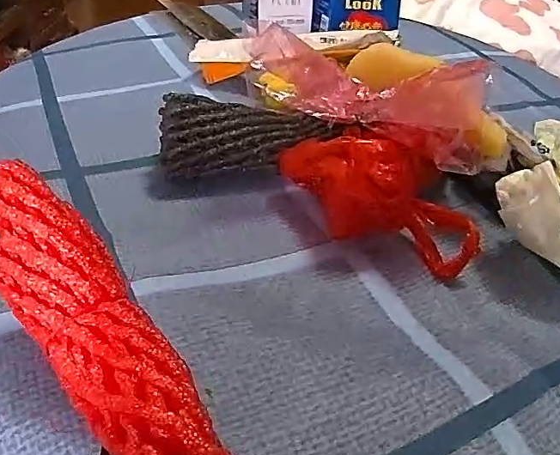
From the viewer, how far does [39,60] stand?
15.73 inches

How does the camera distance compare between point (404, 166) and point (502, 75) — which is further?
point (502, 75)

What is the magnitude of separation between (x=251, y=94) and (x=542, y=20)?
0.886 m

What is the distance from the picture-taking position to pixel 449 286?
230mm

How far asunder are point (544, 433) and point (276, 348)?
10.3cm

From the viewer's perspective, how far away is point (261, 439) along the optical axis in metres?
0.149

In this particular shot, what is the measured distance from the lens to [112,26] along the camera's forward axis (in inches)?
19.16

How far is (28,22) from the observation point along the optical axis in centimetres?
171.3

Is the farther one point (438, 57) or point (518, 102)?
point (438, 57)

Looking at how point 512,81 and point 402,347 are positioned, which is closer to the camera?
point 402,347

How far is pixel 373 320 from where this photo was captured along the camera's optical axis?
20.5cm

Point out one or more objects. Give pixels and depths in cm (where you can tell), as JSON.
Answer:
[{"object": "blue checked cloth", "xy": [451, 415], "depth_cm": 16.4}, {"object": "red foam net sleeve", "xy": [88, 323]}]

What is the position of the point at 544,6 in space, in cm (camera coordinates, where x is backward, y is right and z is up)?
(-133.2, 81.0, 67.3)

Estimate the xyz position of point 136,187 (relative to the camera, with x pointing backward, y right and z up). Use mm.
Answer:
(-262, -72, 21)

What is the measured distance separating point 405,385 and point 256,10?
368mm

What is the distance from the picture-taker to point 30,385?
0.155m

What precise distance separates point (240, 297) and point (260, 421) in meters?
0.060

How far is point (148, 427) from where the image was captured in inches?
3.91
